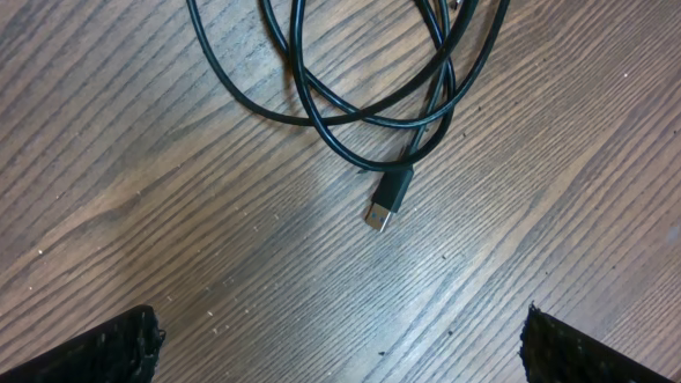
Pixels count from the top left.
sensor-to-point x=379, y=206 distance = 210 mm
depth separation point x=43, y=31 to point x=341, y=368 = 54 mm
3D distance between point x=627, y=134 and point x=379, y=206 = 172 mm
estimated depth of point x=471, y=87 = 215 mm
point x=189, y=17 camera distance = 183 mm
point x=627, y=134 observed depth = 239 mm
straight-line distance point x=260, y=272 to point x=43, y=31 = 154 mm
